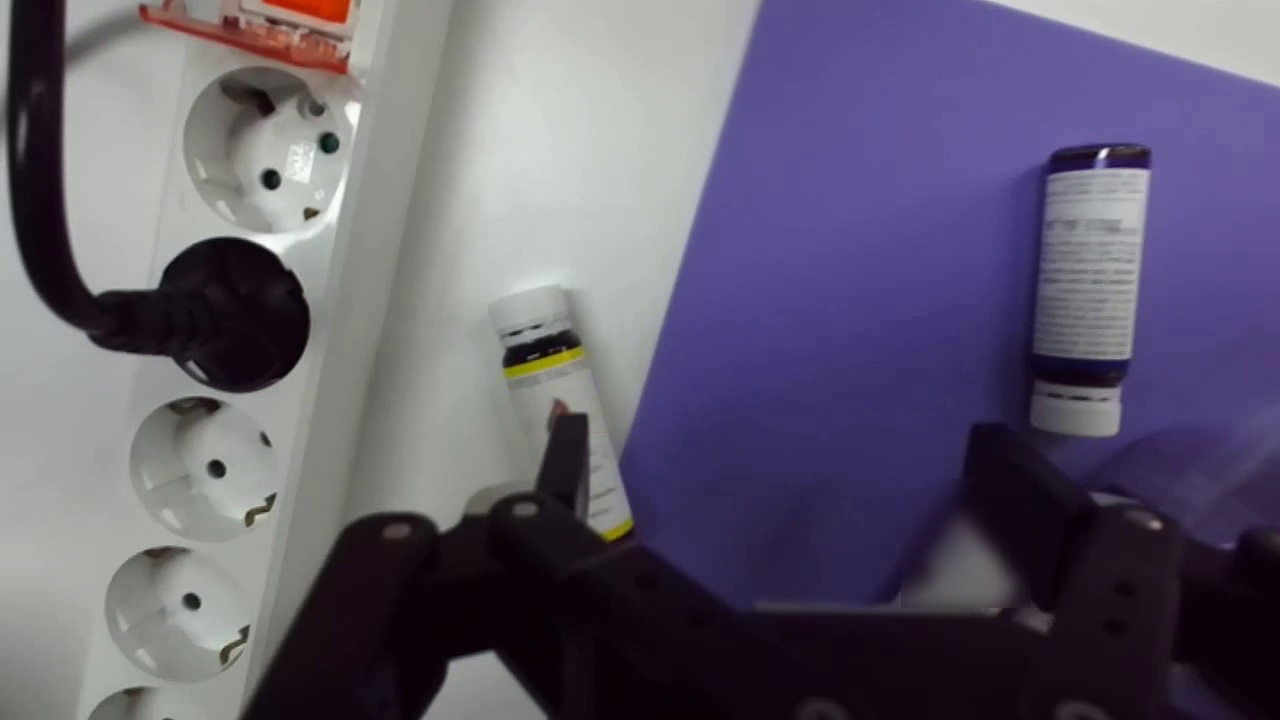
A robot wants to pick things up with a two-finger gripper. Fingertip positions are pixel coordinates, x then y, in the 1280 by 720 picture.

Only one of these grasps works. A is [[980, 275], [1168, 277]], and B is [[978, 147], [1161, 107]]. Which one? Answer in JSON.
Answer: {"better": "A", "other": "slips"}

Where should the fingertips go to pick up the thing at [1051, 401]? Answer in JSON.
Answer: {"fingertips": [[999, 291], [1146, 291]]}

